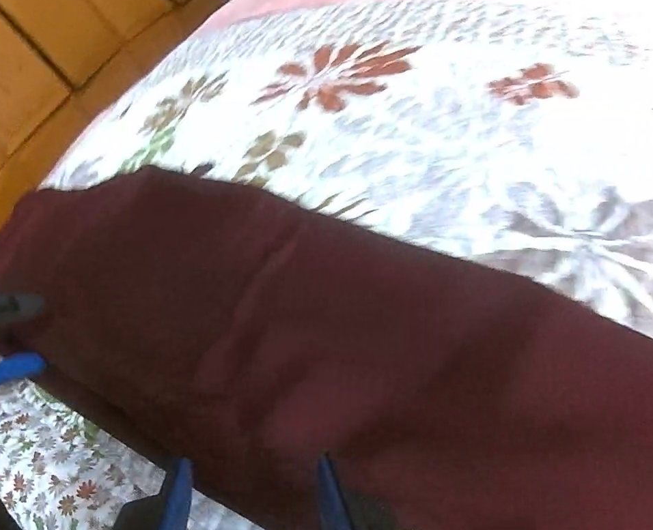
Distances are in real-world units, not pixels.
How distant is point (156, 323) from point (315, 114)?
230mm

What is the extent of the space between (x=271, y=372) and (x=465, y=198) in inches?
6.15

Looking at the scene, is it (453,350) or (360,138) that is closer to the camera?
(453,350)

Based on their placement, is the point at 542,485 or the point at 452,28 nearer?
the point at 542,485

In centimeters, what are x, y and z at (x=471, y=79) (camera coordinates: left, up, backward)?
(-13.0, 16.6, -32.9)

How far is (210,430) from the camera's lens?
0.196m

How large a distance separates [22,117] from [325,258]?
1.666 meters

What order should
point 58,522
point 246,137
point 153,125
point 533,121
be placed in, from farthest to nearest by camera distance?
point 153,125 → point 246,137 → point 533,121 → point 58,522

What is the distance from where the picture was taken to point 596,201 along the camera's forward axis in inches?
8.67

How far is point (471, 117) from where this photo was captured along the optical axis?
296 mm

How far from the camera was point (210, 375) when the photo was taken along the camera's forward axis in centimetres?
21.3

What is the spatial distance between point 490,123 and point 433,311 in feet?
0.574

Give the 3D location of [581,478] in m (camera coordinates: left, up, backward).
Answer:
(-0.110, -0.078, -0.134)

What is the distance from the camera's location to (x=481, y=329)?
0.602 feet

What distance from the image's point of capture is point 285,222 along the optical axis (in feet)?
0.842

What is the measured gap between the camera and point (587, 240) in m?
0.207

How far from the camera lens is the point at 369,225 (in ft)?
0.850

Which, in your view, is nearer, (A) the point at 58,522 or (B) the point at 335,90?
(A) the point at 58,522

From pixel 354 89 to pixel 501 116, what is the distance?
139 millimetres

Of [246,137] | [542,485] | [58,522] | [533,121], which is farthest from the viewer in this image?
[246,137]

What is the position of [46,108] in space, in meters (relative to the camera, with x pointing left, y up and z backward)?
(1.065, 0.706, -1.343)

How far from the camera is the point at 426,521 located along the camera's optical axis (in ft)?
0.468

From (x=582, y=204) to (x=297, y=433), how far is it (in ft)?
0.696
